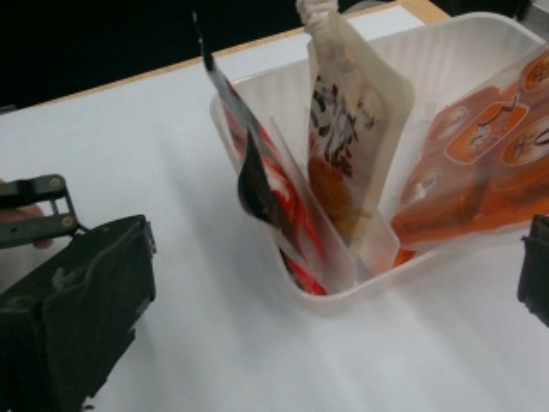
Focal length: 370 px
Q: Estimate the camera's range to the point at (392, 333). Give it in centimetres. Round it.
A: 23 centimetres
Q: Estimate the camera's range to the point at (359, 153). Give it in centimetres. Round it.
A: 16 centimetres
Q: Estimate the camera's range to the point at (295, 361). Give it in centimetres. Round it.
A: 23 centimetres
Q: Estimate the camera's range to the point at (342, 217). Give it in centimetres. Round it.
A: 21 centimetres
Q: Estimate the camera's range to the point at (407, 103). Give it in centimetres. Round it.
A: 12 centimetres
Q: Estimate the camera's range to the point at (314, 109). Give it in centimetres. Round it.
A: 20 centimetres
